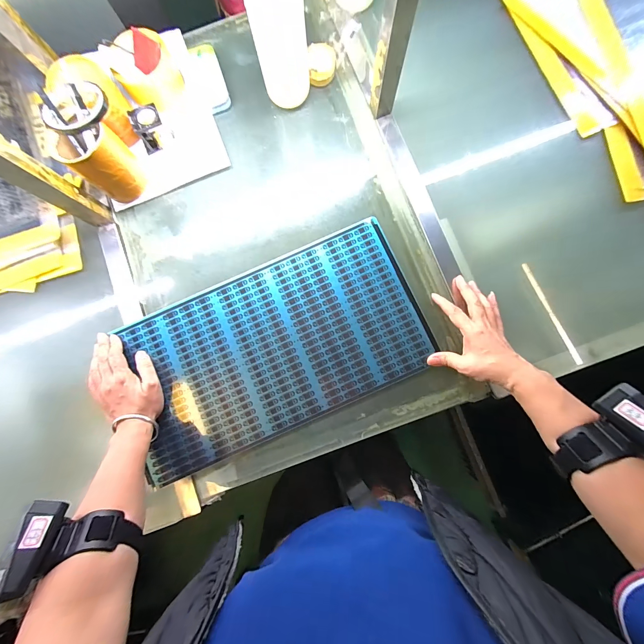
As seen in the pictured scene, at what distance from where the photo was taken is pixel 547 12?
480 mm

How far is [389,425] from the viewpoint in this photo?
16.75 inches

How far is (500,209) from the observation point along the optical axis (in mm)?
499

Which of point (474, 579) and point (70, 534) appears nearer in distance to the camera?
point (474, 579)

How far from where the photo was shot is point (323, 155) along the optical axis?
481mm

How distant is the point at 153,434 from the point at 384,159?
0.572 metres

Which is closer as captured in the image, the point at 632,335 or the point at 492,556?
the point at 492,556

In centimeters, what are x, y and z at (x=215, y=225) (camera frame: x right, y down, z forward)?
(-17.9, -16.2, 46.5)

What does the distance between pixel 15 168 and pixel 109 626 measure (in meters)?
0.486

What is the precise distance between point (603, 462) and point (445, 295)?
0.847ft

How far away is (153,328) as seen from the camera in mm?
446

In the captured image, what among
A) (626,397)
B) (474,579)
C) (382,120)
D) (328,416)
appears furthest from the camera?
(382,120)

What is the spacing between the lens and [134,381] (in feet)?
1.344

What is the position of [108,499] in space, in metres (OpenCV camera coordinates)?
(-0.250, 0.208, 0.324)

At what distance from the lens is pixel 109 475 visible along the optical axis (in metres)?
0.344

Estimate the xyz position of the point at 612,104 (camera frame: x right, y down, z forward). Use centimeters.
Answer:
(48.2, -36.1, 45.8)

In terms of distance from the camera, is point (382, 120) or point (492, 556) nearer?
point (492, 556)

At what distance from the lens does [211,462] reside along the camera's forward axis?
42.2 cm

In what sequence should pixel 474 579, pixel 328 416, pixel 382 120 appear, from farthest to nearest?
pixel 382 120
pixel 328 416
pixel 474 579

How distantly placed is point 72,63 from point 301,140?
1.095 feet

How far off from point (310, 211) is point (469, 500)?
4.062ft

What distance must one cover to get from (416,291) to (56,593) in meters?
0.515

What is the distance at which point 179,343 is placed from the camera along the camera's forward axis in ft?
1.442
